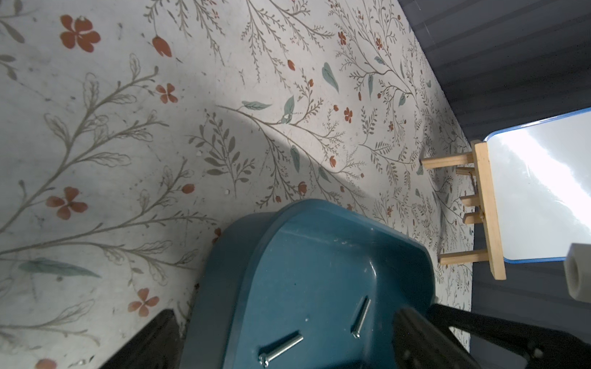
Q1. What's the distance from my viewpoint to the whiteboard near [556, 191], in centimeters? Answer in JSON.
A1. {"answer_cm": 36.5}

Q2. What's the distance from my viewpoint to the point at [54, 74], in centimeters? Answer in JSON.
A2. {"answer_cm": 10.7}

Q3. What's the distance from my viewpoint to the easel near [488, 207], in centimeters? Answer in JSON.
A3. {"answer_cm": 38.2}

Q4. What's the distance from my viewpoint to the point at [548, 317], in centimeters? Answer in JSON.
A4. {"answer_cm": 56.4}

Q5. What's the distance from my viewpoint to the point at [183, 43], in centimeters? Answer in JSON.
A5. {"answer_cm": 15.0}

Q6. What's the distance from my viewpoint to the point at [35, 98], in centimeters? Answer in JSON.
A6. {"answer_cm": 10.2}

